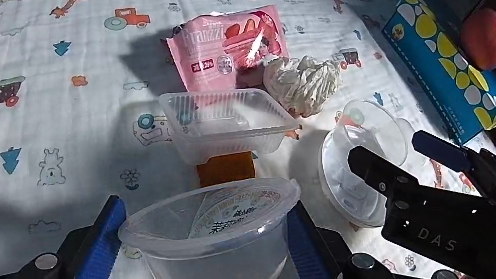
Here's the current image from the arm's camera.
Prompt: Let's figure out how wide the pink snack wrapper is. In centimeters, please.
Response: 6.4

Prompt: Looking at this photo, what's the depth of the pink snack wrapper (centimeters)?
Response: 24.9

